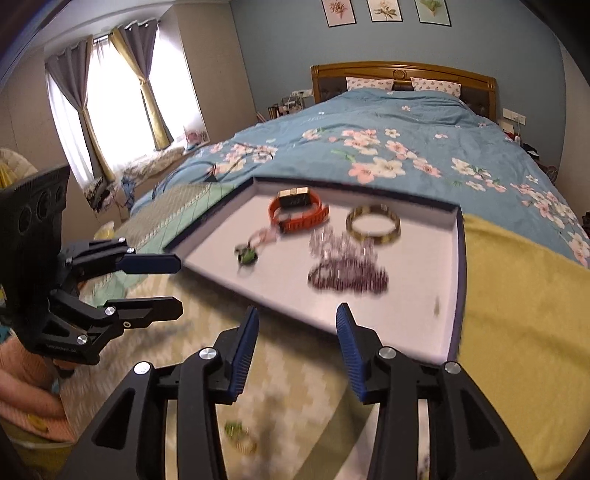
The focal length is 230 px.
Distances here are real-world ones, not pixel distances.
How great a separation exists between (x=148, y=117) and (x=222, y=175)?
2.073 meters

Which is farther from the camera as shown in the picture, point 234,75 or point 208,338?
point 234,75

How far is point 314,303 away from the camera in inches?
7.34

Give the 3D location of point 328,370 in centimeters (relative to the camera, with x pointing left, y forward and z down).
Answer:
(-2.2, 14.3, 8.0)

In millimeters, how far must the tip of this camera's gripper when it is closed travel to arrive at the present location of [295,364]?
48

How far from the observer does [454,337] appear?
11.4cm

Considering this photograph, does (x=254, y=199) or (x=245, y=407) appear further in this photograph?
(x=254, y=199)

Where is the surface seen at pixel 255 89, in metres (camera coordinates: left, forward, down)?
(0.513, 2.273, -2.094)

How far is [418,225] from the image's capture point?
0.233 meters

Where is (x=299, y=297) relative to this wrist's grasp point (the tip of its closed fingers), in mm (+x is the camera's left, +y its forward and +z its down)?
(-2, 65, 0)

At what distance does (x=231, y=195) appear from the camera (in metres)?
0.313

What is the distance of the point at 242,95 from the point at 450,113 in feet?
7.581

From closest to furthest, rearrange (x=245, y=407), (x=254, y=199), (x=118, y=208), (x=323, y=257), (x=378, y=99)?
(x=245, y=407), (x=323, y=257), (x=254, y=199), (x=378, y=99), (x=118, y=208)

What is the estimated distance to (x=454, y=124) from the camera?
1.004 metres

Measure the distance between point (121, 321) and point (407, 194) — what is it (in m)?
0.292

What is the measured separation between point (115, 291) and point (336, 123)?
899 millimetres

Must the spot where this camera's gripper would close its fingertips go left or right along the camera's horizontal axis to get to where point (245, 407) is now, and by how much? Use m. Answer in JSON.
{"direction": "left", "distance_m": 0.037}

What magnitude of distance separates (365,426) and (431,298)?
0.378 ft

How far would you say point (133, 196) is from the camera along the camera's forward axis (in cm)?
163.5

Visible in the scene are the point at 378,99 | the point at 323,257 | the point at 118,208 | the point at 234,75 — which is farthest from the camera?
the point at 234,75

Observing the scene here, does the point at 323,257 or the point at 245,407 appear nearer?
the point at 245,407

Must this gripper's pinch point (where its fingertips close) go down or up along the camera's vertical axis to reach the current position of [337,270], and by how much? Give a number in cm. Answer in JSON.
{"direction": "up", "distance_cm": 2.4}

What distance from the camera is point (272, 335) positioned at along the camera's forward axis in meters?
0.173

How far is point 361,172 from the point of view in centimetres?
47.0

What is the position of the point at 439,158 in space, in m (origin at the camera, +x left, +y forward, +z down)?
(-0.473, 0.591, -0.323)

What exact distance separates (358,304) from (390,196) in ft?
0.468

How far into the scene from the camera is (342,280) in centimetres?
19.5
